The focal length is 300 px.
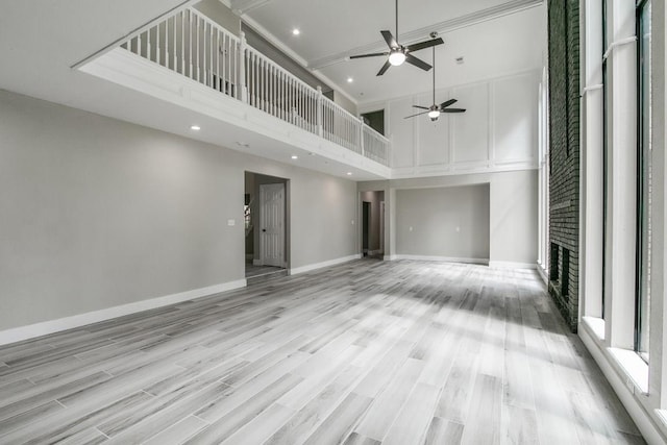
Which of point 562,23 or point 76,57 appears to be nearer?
point 76,57

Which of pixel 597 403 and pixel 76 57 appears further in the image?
pixel 76 57

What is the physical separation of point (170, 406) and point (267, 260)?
608 cm

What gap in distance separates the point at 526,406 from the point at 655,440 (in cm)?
61

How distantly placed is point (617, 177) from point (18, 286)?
19.0ft

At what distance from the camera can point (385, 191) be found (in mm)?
10484

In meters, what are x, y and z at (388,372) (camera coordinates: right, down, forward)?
(0.46, 1.27, 2.56)

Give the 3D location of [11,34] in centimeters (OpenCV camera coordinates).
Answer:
(-245, -143, 231)

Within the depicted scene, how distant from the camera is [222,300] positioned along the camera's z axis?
496cm

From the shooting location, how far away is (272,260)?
26.3 ft

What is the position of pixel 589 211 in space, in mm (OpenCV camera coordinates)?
(2589, -116, 3062)

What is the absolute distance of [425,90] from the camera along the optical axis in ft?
31.5

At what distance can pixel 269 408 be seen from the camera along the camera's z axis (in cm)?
205

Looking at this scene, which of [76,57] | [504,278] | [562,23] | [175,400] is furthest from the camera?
[504,278]

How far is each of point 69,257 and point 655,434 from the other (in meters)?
5.39

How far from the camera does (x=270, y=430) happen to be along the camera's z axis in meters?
1.81

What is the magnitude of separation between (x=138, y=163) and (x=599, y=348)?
19.0ft

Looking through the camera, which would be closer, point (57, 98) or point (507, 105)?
point (57, 98)

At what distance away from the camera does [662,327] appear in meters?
1.53

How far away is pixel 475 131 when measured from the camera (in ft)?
29.8

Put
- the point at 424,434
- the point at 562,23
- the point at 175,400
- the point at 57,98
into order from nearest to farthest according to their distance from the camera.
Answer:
the point at 424,434 < the point at 175,400 < the point at 57,98 < the point at 562,23

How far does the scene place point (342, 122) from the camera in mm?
7840

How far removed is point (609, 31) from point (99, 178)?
18.6 ft
